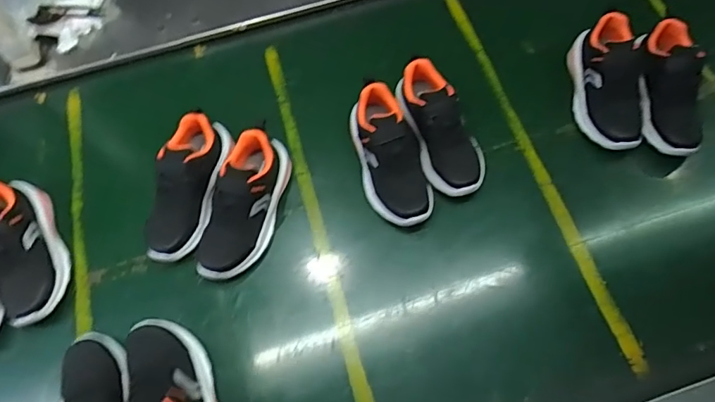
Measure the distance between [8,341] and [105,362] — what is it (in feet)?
0.555

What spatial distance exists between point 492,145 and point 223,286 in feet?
1.527

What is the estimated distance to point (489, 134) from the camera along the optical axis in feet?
2.624

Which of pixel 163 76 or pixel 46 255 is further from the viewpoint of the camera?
pixel 163 76

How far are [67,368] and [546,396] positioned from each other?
61.9 centimetres

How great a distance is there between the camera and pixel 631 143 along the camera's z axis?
0.751m

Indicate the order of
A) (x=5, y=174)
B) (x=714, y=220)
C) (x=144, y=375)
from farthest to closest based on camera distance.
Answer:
(x=714, y=220)
(x=5, y=174)
(x=144, y=375)

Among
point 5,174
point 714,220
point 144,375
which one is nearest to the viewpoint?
point 144,375

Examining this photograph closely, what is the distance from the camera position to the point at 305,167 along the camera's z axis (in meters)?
0.806

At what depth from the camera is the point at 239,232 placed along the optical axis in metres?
0.701

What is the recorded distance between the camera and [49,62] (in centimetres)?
91.3

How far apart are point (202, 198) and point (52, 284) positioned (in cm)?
23.6

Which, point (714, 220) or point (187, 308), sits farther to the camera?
point (714, 220)

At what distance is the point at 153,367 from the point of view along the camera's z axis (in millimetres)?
637

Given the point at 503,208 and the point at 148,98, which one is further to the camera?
the point at 148,98

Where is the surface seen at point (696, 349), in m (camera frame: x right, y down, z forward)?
(0.455, 0.200, 0.657)

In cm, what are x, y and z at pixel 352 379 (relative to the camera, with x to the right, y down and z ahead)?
(-0.6, 23.7, 65.8)

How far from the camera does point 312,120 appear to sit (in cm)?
86.7

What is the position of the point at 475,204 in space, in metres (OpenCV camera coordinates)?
(0.181, 0.005, 0.760)

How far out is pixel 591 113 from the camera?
0.769 meters

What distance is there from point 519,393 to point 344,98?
533 mm

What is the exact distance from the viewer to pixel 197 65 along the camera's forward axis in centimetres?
91.3

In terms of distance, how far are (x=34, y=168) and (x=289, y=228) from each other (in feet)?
1.472
